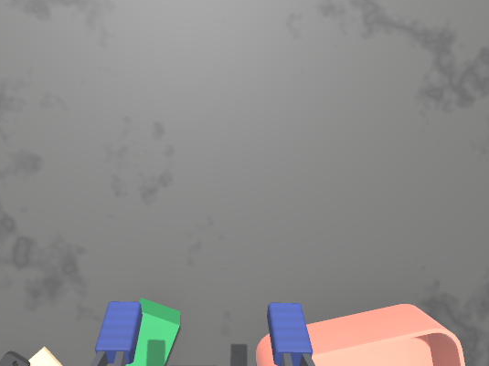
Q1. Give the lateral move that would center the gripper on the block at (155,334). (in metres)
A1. Something like 0.032 m left.

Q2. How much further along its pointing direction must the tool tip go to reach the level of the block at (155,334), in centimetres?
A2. Close to 6.3 cm.

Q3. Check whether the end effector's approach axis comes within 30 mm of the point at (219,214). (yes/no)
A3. No.

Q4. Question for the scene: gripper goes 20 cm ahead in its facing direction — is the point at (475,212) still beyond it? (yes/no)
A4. No.

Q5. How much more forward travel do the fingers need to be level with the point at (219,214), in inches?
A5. 4.5 in ahead.

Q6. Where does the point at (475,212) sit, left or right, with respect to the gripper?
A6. Confirmed: right.

